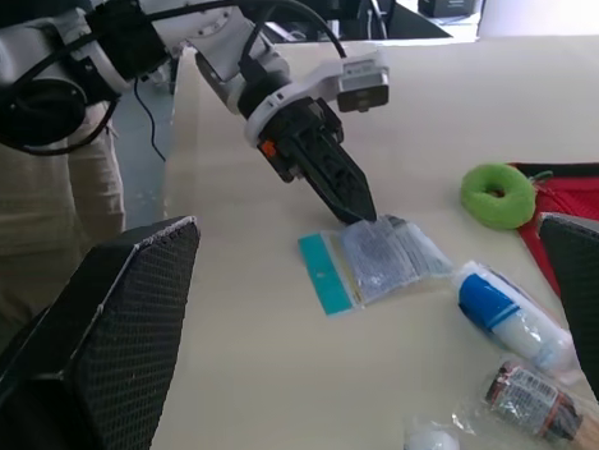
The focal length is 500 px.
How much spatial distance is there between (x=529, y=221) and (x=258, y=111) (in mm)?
238

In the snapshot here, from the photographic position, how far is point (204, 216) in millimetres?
418

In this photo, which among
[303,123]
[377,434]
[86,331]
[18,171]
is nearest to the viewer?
[86,331]

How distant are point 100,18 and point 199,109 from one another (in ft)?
0.646

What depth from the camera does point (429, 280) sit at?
14.44 inches

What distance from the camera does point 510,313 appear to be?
0.301m

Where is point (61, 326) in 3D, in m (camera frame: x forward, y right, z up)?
(0.063, -0.030, -0.013)

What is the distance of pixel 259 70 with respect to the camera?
15.83 inches

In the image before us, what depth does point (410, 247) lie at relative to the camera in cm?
38.4

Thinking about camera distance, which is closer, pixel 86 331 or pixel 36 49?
pixel 86 331

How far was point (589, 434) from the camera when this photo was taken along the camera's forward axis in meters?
0.256

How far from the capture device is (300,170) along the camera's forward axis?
1.314 feet

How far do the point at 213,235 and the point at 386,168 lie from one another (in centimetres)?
17.9

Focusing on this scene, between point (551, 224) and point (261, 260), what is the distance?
29.7 cm

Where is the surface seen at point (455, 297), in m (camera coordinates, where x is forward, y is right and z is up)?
(0.354, 0.112, -0.051)

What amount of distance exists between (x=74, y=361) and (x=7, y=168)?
2.199 feet

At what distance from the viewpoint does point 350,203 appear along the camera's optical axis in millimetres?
393

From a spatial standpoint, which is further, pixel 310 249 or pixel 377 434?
pixel 310 249

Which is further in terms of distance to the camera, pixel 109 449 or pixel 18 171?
pixel 18 171

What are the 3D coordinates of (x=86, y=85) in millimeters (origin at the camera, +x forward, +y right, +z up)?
(387, -166, 110)

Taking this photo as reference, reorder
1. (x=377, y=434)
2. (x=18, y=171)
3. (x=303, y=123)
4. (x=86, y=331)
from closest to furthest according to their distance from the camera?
1. (x=86, y=331)
2. (x=377, y=434)
3. (x=303, y=123)
4. (x=18, y=171)

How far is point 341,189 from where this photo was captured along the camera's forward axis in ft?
1.283

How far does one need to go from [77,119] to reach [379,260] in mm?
260
